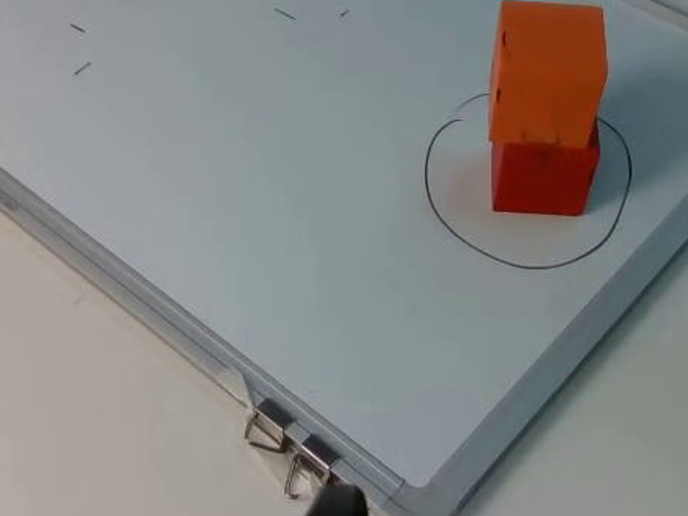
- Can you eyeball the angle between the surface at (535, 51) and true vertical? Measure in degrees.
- about 88 degrees
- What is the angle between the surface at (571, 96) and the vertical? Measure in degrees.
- about 2 degrees
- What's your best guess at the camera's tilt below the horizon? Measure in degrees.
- about 50 degrees
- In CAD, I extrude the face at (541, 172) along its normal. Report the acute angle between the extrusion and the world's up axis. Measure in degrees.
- about 88 degrees
